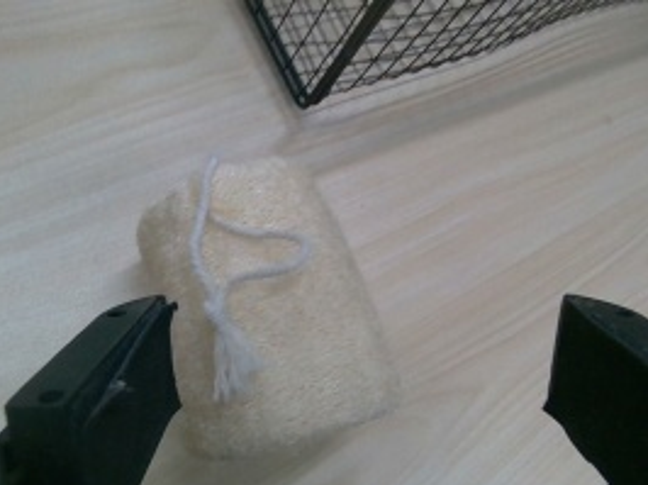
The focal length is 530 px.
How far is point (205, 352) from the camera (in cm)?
12.7
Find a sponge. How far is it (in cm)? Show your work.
Position in the image: (310, 383)
Opposite edges: (233, 167), (300, 444)
Apparent size = √((300 − 233)² + (444 − 167)²) = 285 px
Physical size ≈ 7.4 cm
Distance = focal length × physical size ÷ apparent size = 530 × 7.4 ÷ 285 = 13.8 cm
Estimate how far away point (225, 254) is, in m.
0.133
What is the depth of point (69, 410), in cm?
6.4
